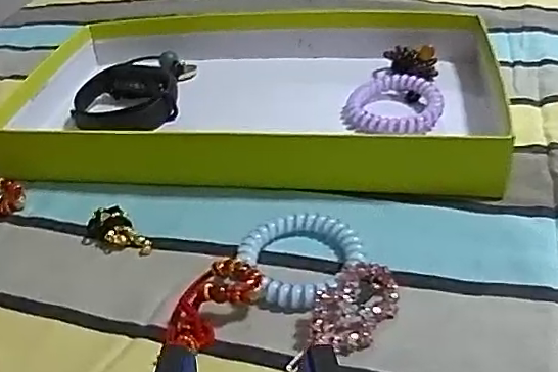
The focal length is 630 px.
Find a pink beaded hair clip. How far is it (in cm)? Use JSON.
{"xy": [345, 317], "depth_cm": 23.8}
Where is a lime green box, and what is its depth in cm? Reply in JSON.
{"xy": [260, 109], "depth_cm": 36.8}
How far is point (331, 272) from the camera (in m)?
0.260
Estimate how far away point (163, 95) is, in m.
0.356
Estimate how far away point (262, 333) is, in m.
0.239
